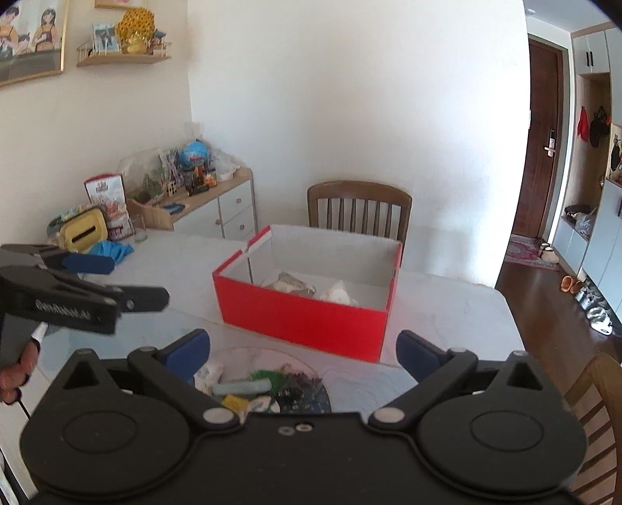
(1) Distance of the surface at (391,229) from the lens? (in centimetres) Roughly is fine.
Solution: 124
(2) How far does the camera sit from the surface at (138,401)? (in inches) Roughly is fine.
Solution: 2
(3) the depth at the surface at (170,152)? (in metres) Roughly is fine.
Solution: 1.20
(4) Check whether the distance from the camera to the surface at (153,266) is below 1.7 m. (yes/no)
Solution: Yes
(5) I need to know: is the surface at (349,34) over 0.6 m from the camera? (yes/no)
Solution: Yes
